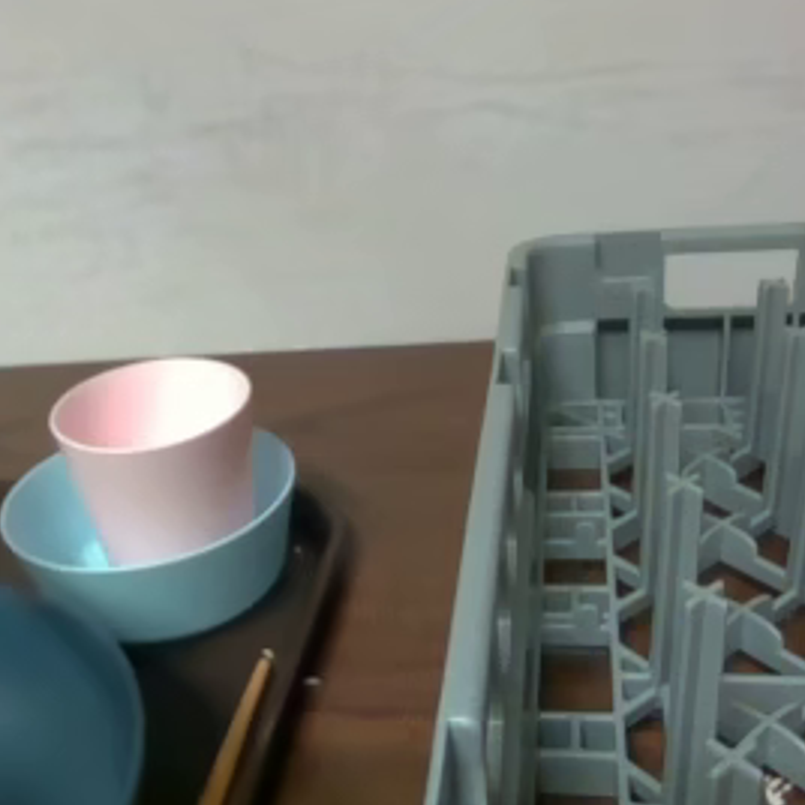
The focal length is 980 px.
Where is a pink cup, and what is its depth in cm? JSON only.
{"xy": [172, 506], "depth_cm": 35.5}
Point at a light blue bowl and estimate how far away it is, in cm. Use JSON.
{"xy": [166, 599], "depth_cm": 36.0}
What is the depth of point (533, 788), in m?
0.279
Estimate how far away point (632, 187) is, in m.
0.558
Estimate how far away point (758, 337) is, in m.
0.449
